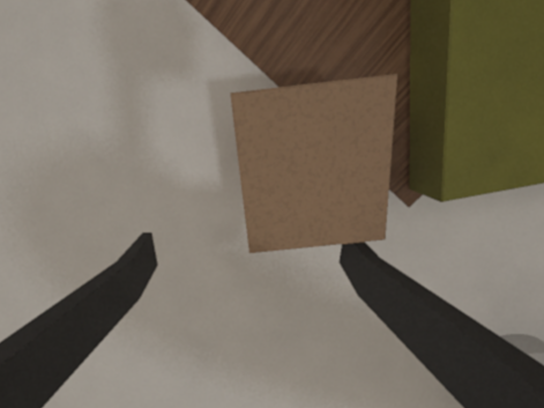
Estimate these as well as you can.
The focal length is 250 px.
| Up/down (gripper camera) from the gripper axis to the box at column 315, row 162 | up |
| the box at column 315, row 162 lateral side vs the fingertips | right |
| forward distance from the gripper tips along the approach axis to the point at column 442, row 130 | 0.7 inches |
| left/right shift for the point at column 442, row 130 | 4.1 inches right |
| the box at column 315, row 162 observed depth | 3.8 inches |
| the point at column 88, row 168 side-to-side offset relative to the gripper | 4.2 inches left |
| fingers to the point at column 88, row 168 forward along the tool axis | 1.8 inches |
